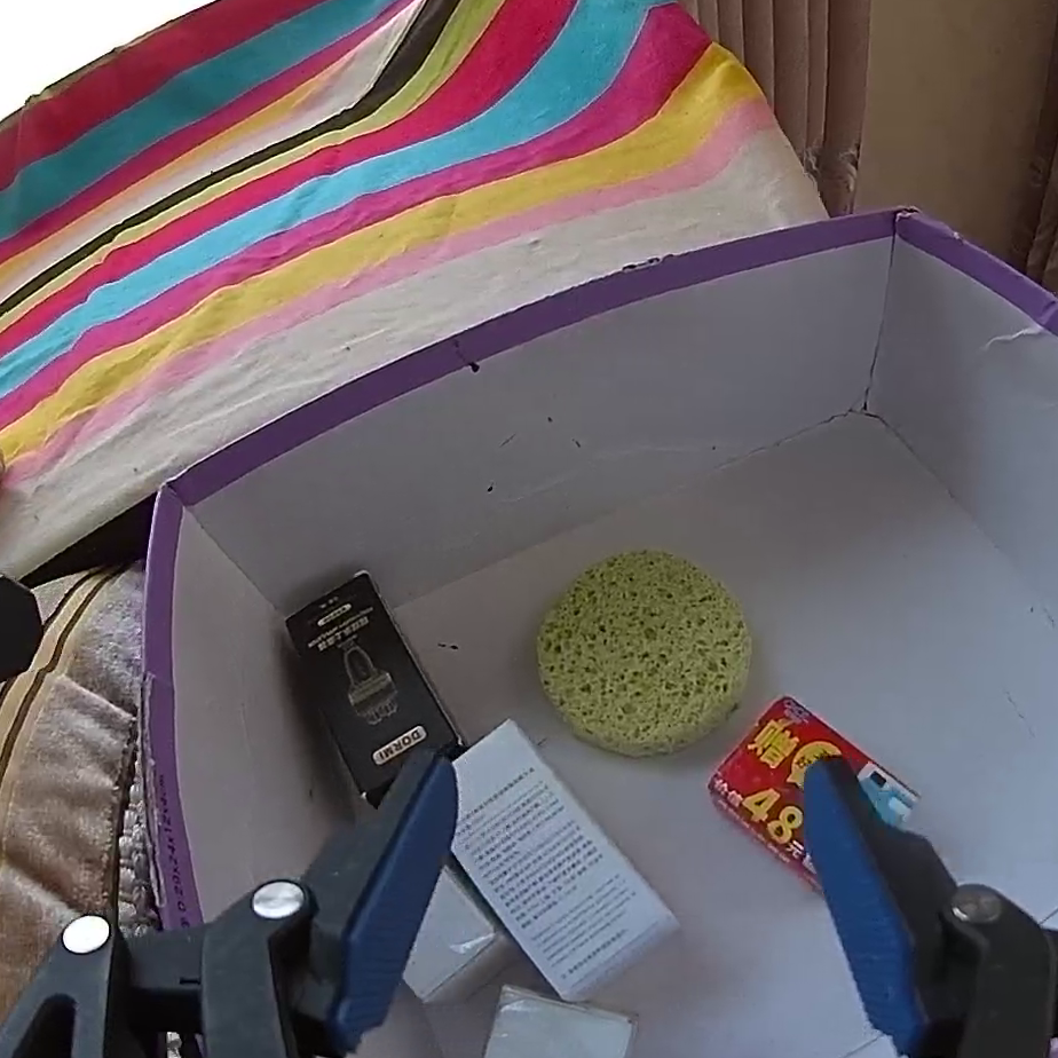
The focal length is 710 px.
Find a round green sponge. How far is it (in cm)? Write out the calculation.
Position in the image: (642, 648)
Edge pixels: (571, 727), (717, 580)
Size in the image = √((717 - 571)² + (727 - 580)²) = 207 px
Physical size ≈ 7.7 cm
Depth = focal length × physical size / size in the image = 710 × 7.7 / 207 = 26.4 cm
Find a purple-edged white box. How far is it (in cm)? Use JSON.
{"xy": [979, 541], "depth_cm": 28.0}
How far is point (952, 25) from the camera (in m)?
0.507
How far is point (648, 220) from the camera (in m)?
0.256
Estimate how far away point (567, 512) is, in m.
0.293
